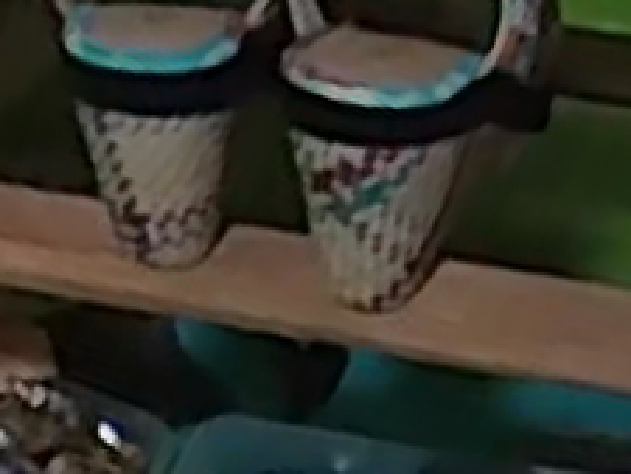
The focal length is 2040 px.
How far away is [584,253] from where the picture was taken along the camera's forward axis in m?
1.042

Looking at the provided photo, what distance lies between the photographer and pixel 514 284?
676 millimetres

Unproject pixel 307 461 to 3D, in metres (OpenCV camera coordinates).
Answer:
(-0.004, 0.098, 0.885)

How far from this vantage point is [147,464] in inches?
34.18

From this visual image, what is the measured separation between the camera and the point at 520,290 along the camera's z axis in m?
0.676

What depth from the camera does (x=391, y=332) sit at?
0.679 meters

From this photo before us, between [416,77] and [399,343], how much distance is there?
0.105m

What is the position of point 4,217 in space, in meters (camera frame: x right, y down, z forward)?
(-0.108, -0.007, 0.704)

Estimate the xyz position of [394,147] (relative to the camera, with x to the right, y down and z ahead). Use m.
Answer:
(0.024, -0.027, 0.621)

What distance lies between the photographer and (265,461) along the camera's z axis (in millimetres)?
887

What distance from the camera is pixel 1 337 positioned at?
2.975ft

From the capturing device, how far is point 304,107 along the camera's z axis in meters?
0.623

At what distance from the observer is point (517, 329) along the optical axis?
0.674 meters
